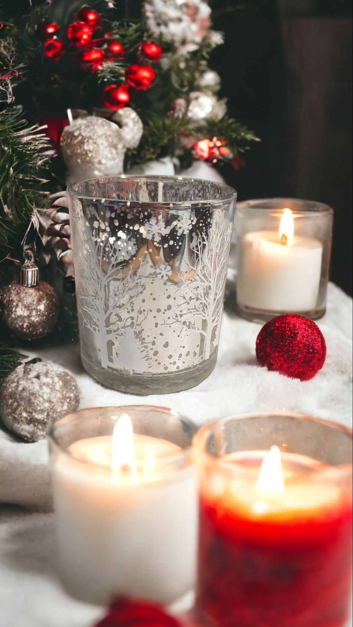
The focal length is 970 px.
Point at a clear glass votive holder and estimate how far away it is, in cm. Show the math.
Location: (150, 278)
Endpoints: (148, 393), (152, 176)
Span in pixels = sqrt((152 - 148)**2 + (393 - 176)**2) = 217 px
Real span ~ 9.5 cm
Depth = focal length * real span / span in pixels = 970 * 9.5 / 217 = 42.5 cm
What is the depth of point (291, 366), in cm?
45.4
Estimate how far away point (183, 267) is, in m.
0.42
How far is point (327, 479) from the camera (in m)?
0.30
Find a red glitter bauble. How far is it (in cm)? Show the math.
Location: (291, 346)
Endpoints: (260, 331), (324, 361)
Span in pixels = sqrt((324 - 260)**2 + (361 - 331)**2) = 71 px
Real span ~ 3.3 cm
Depth = focal length * real span / span in pixels = 970 * 3.3 / 71 = 45.1 cm
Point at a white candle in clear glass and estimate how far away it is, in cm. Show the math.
Location: (125, 518)
Endpoints: (123, 419), (138, 596)
Span in pixels = sqrt((138 - 123)**2 + (596 - 419)**2) = 178 px
Real span ~ 5.8 cm
Depth = focal length * real span / span in pixels = 970 * 5.8 / 178 = 31.6 cm
